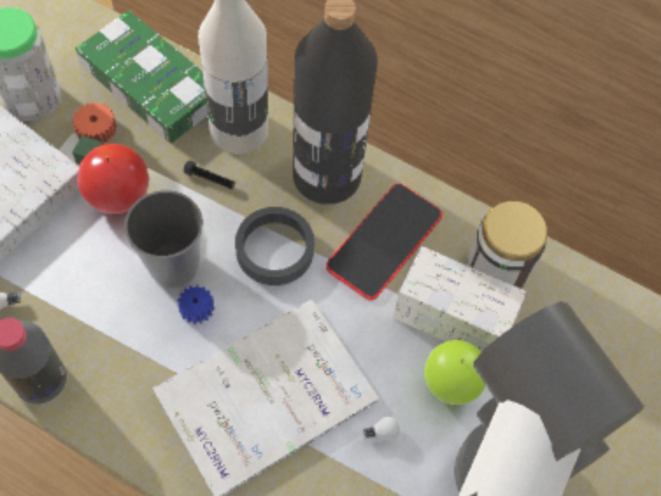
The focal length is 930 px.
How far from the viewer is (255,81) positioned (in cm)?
108.0

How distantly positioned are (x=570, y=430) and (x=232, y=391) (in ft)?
1.61

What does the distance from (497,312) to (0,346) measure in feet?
1.71

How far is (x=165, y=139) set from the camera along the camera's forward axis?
120.2 centimetres

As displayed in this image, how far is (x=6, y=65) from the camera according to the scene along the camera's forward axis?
1100mm

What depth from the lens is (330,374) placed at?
1.05 m

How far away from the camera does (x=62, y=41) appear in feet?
4.16

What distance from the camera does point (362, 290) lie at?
1109mm

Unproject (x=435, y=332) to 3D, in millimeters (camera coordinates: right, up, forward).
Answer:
(122, -98, 1082)

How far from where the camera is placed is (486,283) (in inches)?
41.24

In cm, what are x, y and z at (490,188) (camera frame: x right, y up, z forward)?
(28.6, 10.7, 166.8)

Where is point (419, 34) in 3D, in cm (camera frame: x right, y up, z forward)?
(13.8, 33.1, 144.3)

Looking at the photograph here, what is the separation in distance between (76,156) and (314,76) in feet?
1.21

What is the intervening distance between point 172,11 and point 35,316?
0.86 m

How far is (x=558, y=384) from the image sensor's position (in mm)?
644

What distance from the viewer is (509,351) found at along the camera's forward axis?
66.2 centimetres
